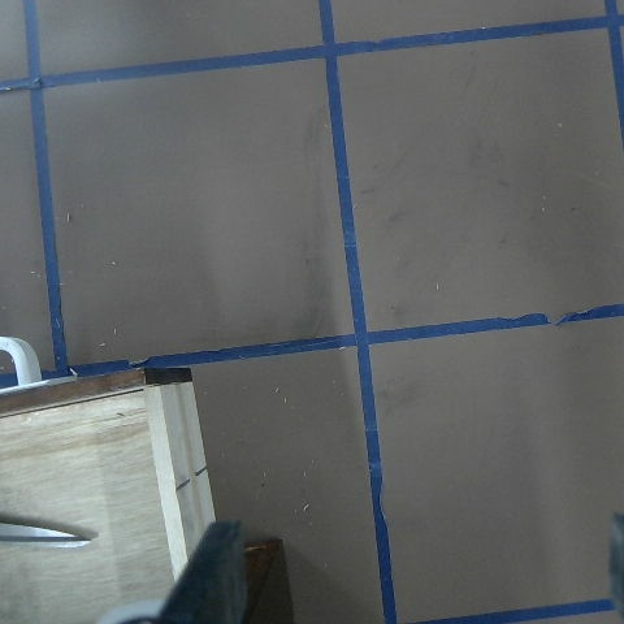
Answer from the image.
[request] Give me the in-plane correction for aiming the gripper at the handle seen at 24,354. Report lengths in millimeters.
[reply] left 209 millimetres and up 17 millimetres
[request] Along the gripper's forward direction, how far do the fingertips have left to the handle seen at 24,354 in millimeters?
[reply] approximately 175 millimetres
